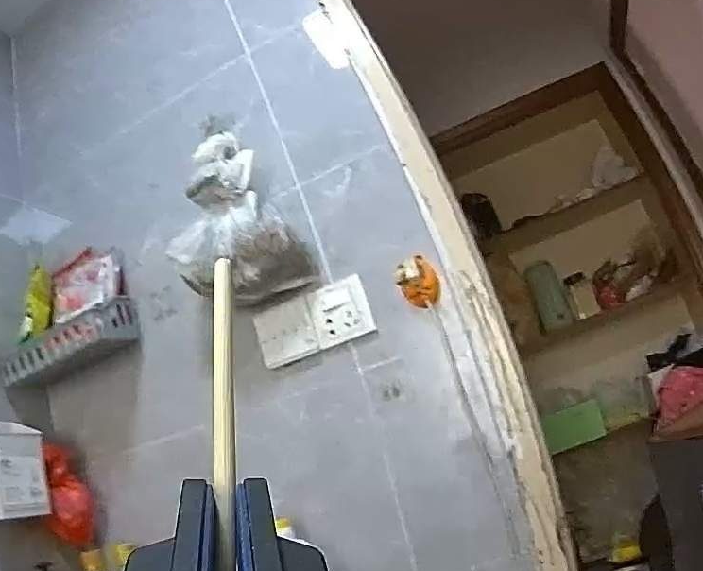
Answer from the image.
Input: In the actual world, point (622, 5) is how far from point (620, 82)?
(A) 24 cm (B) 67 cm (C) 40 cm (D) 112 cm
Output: (C) 40 cm
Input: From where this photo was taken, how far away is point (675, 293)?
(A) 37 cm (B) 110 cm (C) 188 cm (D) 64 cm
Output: (C) 188 cm
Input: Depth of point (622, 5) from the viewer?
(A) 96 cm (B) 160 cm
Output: (B) 160 cm
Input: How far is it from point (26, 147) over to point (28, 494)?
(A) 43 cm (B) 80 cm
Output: (B) 80 cm
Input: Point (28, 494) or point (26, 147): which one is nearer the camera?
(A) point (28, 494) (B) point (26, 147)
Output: (A) point (28, 494)
